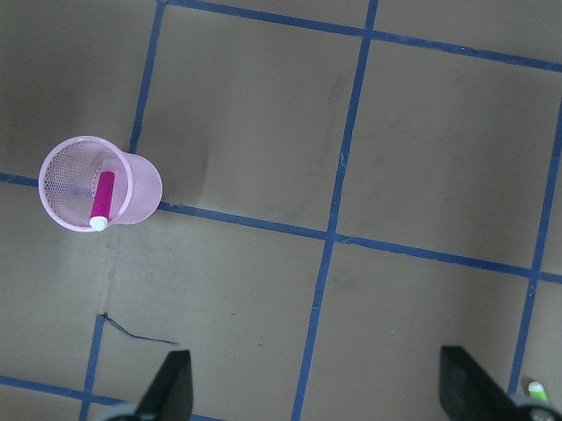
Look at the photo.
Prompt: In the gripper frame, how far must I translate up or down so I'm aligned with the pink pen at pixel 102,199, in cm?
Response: 4.8 centimeters up.

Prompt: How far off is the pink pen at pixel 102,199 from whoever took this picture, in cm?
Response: 38.2 centimeters.

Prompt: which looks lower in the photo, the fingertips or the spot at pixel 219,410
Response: The spot at pixel 219,410.

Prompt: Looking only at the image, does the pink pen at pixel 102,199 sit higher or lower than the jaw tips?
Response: Higher.

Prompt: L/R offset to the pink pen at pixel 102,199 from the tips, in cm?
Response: 18.3 centimeters to the left.

